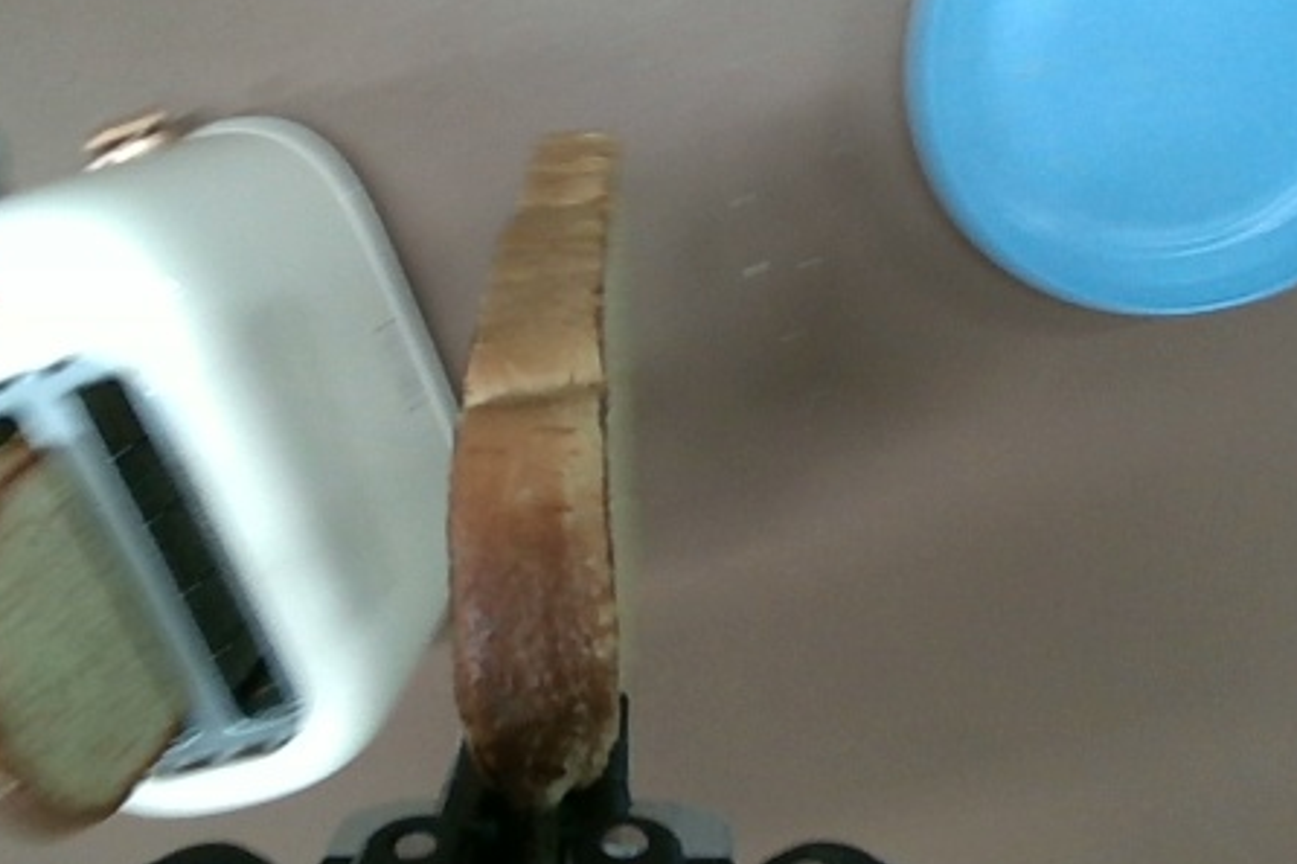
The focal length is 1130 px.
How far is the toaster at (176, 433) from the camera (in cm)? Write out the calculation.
Physical span ≈ 21.0 cm
Edge pixels: (52, 185), (341, 763)
Span in the image = √((341 - 52)² + (763 - 185)²) = 646 px
Depth = focal length · physical span / span in the image = 1130 · 21.0 / 646 = 36.7 cm
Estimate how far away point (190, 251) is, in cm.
35.1
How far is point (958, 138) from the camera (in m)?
0.43
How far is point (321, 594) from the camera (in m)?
0.36
